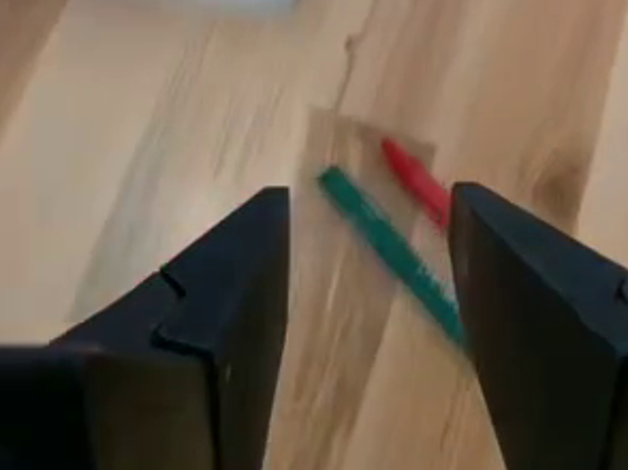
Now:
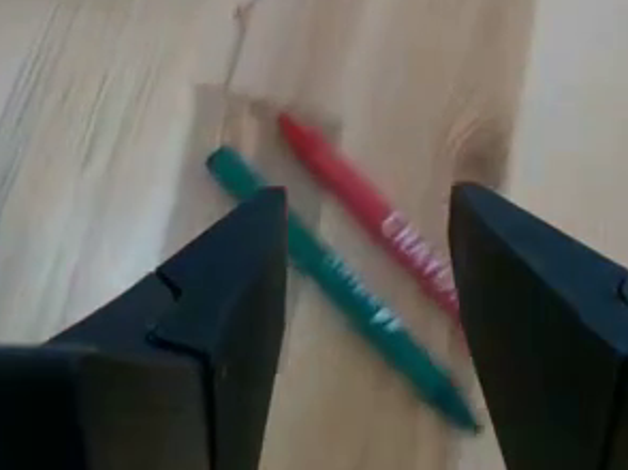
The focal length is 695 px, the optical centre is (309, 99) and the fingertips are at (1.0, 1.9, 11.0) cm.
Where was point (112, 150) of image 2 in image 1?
[238, 164]
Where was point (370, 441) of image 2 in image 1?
[448, 435]
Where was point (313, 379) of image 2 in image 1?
[405, 374]
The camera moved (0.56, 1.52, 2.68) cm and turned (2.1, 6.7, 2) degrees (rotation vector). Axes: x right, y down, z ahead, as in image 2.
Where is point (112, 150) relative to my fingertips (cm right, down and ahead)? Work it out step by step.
In image 1: (238, 164)
Lens distortion: small
With the camera's turn undone = (238, 164) rotated by (-2.1, -6.7, -2) degrees = (157, 195)
Shift in x = 157 − 112 = 45 px
Pixels from centre = 157 − 309 = -152 px
Depth = (focal length × move right − pixels from centre × move ahead) / shift = (695 × 0.56 − (-152) × 2.68) / 45 = (389.2 − (-407.36)) / 45 = 796.56 / 45 = 17.7 cm
Right of the camera = (x − centre x) × depth / focal length = (112 − 309) × 17.7 / 695 = -5.0 cm
Down from the camera = (y − centre y) × depth / focal length = (150 − 99) × 17.7 / 695 = 1.3 cm
From the fingertips = (right, down, depth) − fingertips = (-5.0, 1.3, 17.7) − (1.0, 1.9, 11.0) = (-6.0, -0.6, 6.7) cm
Between the fingers? no
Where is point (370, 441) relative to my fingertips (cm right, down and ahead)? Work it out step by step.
In image 1: (448, 435)
Lens distortion: small, but there's too little parallax to triangulate reliably
Estimated depth ≈ 15.5 cm
Right of the camera = (x − centre x) × depth / focal length = (370 − 309) × 15.5 / 695 = 1.4 cm
Down from the camera = (y − centre y) × depth / focal length = (441 − 99) × 15.5 / 695 = 7.6 cm
From the fingertips = (right, down, depth) − fingertips = (1.4, 7.6, 15.5) − (1.0, 1.9, 11.0) = (0.4, 5.7, 4.5) cm
Between the fingers? no
